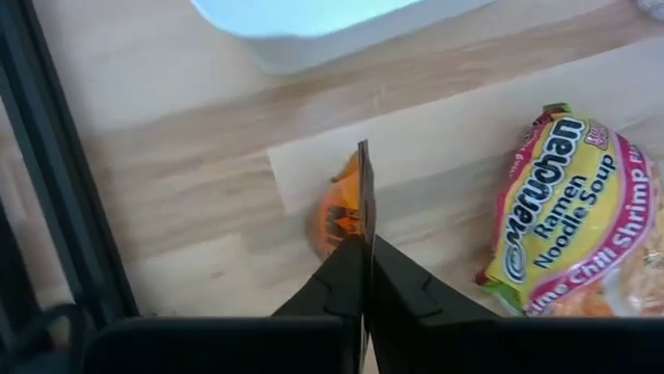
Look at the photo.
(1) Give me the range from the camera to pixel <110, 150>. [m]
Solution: About 0.201m.
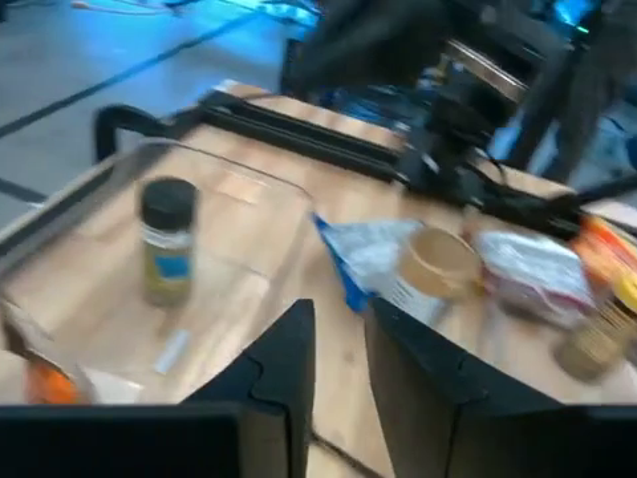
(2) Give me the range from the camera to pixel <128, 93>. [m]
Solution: About 2.547m.
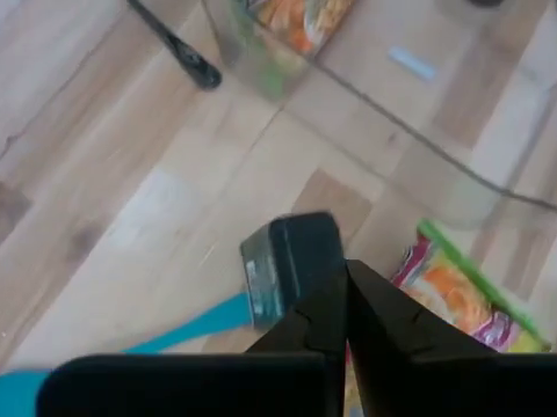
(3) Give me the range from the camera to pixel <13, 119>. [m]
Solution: About 0.245m.
